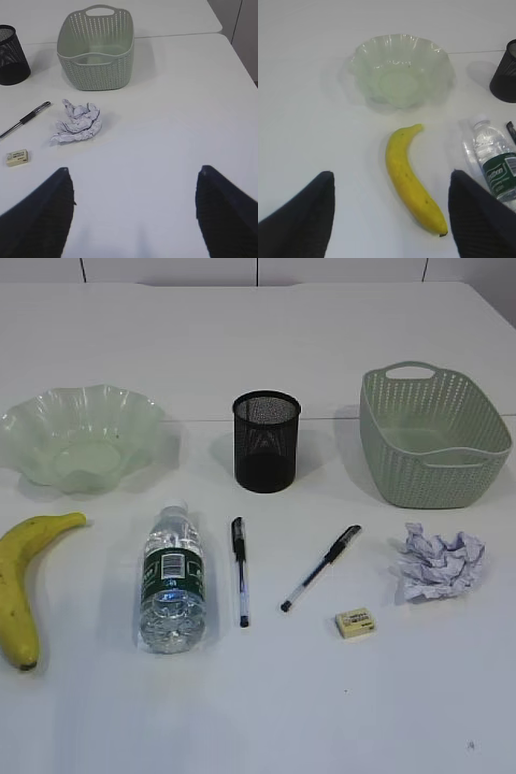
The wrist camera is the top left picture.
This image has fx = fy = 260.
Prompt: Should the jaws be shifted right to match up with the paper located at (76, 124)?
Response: No.

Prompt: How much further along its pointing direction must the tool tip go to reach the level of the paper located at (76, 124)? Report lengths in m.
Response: 0.327 m.

